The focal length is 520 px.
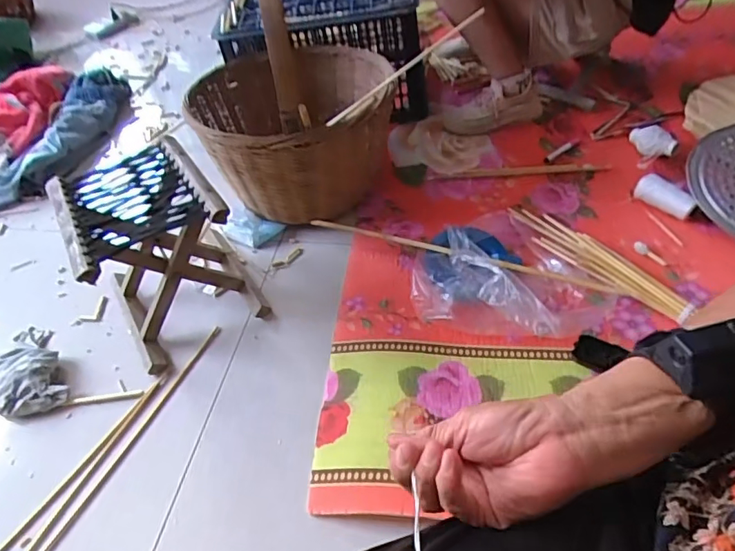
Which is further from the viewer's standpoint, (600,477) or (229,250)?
(229,250)

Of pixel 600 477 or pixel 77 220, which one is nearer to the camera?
pixel 600 477

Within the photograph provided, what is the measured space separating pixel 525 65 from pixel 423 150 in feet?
1.103

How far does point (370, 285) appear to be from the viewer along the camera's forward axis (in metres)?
0.957

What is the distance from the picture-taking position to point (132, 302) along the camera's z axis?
0.933 meters

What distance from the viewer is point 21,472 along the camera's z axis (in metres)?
0.773

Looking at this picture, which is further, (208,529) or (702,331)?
(208,529)

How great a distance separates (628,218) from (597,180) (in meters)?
0.119

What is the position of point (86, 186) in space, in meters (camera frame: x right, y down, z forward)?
(-0.444, -0.141, 0.824)

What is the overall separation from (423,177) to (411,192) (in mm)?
94

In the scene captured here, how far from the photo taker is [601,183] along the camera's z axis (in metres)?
1.060

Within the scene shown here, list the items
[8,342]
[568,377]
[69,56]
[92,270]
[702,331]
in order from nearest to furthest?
[702,331]
[92,270]
[568,377]
[8,342]
[69,56]

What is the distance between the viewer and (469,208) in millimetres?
1038

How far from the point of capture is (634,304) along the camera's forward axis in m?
0.851

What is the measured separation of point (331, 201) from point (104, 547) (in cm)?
65.6

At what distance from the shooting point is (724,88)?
1207mm

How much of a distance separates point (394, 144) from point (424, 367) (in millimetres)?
596

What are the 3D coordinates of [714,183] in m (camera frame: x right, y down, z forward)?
(0.642, -0.171, 0.966)

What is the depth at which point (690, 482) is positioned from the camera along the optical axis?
29.8cm

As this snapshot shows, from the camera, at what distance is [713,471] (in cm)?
30.0

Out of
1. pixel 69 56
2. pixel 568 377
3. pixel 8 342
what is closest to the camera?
pixel 568 377

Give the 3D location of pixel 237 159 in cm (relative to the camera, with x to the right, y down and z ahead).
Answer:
(-22.0, -19.7, 88.3)

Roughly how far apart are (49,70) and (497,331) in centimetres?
127.9
